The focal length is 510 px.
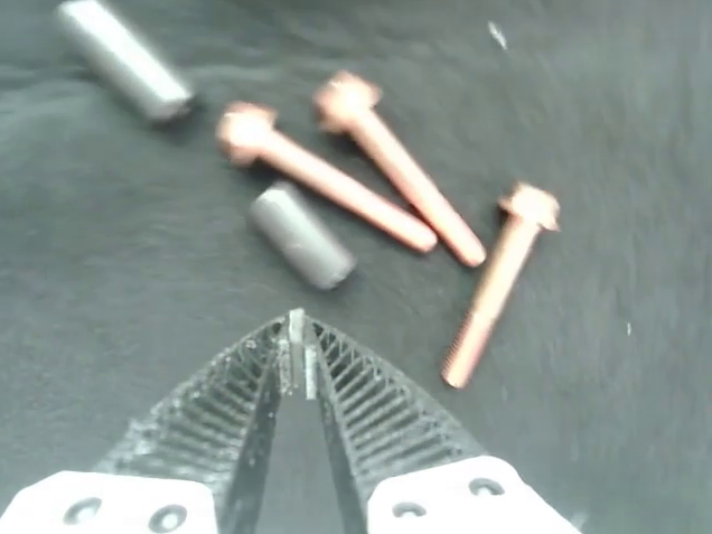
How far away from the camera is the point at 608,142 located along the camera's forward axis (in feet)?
0.556

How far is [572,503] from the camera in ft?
0.673

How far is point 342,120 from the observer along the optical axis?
0.153 metres

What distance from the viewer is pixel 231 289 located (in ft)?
0.553

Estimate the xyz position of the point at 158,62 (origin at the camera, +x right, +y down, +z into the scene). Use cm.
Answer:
(-5.7, -5.9, 14.6)

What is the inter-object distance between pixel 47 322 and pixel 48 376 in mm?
19

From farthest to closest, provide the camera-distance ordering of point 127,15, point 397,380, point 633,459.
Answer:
1. point 633,459
2. point 127,15
3. point 397,380

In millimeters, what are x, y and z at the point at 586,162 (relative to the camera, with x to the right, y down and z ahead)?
(76, -35, 170)

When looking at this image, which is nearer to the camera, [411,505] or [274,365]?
[411,505]

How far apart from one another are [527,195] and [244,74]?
97 mm

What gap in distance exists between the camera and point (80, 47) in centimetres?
14.5

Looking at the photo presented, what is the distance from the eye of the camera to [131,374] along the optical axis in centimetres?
17.3

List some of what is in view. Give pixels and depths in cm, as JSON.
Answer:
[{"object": "loose grey sleeve", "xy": [299, 235], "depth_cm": 15.4}]

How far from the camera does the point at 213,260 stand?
0.166m

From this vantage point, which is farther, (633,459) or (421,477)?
(633,459)

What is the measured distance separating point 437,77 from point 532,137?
37 millimetres

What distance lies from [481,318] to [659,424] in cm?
8.8

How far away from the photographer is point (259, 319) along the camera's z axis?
0.566 feet
